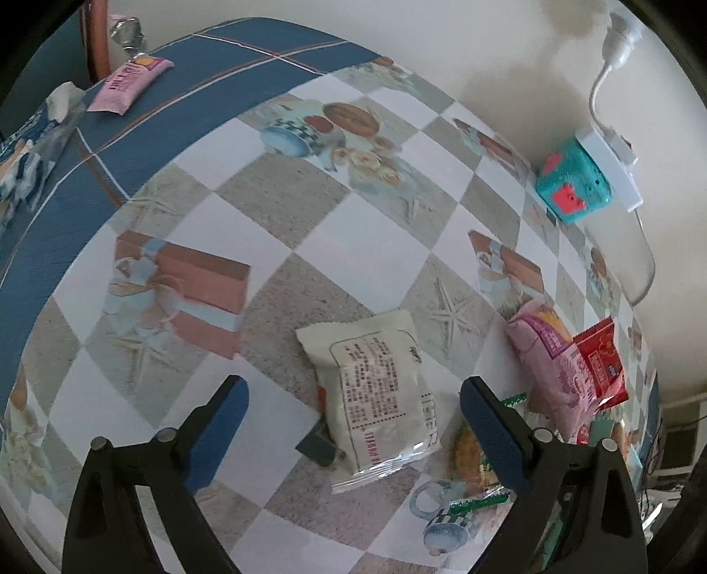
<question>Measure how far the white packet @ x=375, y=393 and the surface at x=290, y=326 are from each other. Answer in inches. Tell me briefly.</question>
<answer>2.1 inches or so.</answer>
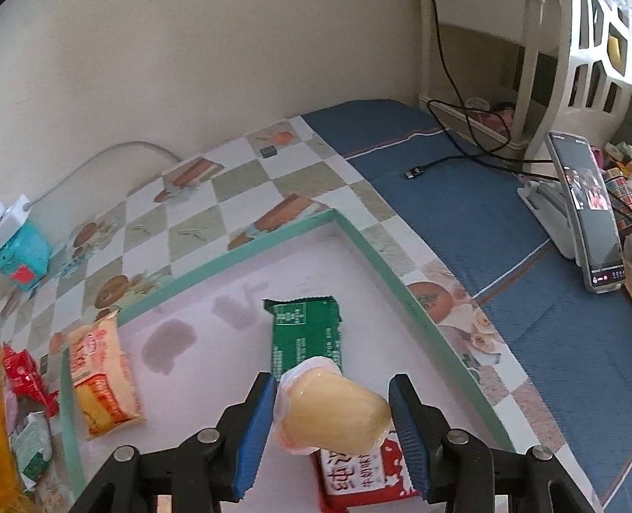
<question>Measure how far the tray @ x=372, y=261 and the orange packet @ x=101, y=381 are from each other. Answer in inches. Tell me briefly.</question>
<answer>8.9 inches or so.</answer>
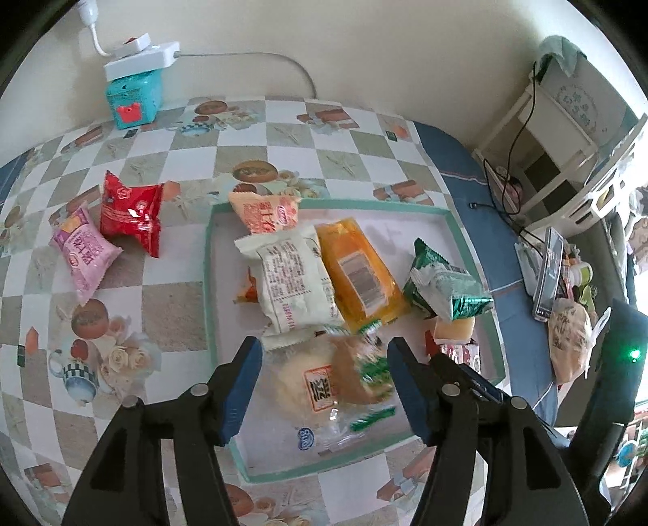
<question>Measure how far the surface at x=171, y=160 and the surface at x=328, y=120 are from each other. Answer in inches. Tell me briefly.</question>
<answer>9.8 inches or so.</answer>
